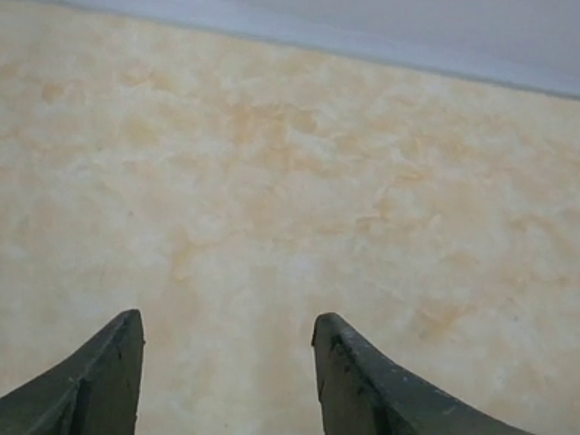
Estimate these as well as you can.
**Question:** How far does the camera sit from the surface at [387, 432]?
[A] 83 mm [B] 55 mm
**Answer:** [A] 83 mm

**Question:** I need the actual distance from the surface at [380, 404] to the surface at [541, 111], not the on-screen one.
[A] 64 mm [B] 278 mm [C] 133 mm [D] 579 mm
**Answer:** [D] 579 mm

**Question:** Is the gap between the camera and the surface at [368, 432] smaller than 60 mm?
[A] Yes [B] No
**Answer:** [B] No

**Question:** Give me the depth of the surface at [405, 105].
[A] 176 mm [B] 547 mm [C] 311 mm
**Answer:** [B] 547 mm

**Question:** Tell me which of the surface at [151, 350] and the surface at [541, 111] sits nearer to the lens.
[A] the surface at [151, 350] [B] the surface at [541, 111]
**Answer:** [A] the surface at [151, 350]

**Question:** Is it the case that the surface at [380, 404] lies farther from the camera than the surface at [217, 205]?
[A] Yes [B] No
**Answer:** [B] No

